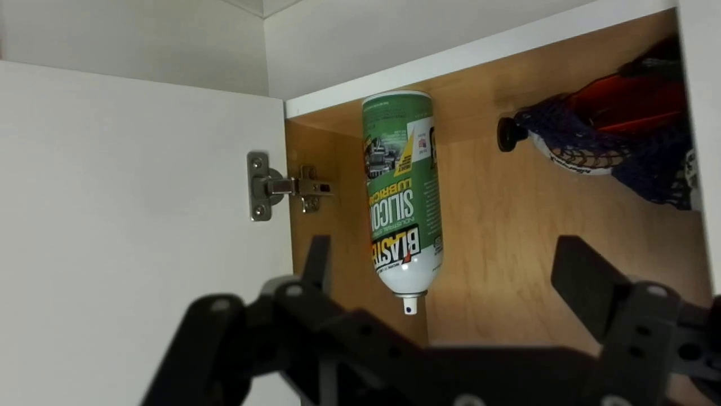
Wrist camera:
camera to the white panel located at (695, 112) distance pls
About 0.224 metres
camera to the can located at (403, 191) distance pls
About 0.353 metres
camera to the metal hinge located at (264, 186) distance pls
About 0.400 metres
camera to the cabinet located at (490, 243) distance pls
About 0.592 metres
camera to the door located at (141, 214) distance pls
About 0.331 metres
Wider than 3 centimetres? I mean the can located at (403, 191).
Yes
